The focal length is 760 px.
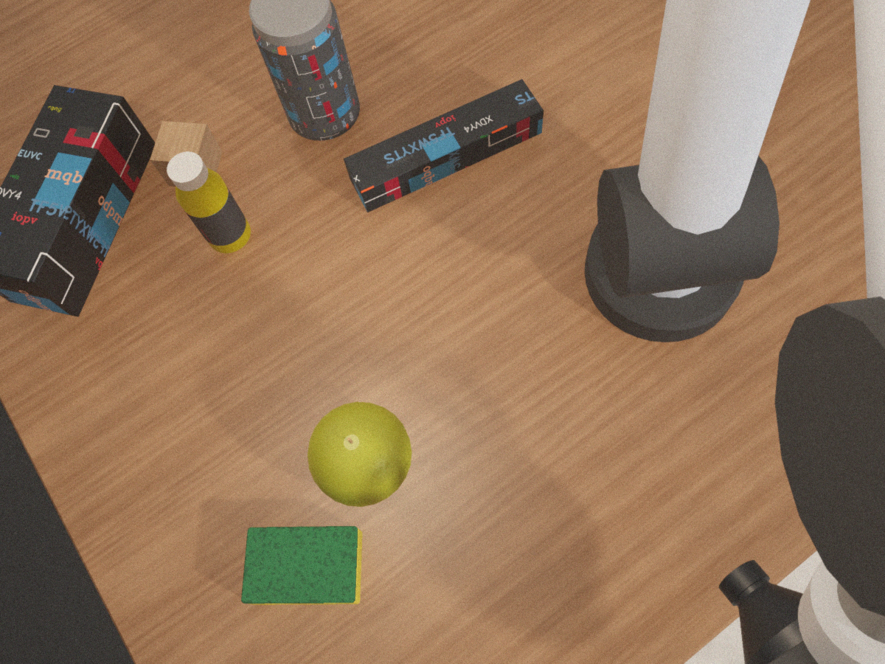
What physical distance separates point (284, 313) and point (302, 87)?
204 millimetres

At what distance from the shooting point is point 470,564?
60.2 cm

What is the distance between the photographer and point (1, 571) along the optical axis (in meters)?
1.05

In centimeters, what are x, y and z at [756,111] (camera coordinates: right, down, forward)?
(19.1, -13.4, 46.4)

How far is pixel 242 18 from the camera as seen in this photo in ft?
2.73

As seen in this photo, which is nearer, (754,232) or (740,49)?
(740,49)

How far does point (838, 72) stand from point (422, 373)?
1.678 ft

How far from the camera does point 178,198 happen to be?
651 mm

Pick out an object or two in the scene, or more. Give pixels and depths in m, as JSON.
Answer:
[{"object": "bottle", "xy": [209, 203], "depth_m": 0.649}]

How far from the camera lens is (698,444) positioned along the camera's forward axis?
62.5 centimetres

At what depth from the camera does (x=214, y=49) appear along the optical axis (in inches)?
32.24

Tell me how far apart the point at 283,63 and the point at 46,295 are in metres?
0.29

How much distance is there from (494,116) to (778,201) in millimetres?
275

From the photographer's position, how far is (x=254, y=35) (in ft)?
2.15

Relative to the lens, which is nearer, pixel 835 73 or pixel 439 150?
pixel 439 150

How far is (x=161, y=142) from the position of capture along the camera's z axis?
2.369 ft

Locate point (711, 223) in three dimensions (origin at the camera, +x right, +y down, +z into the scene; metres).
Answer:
(0.192, -0.078, 0.545)

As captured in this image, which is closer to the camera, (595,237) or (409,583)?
(409,583)
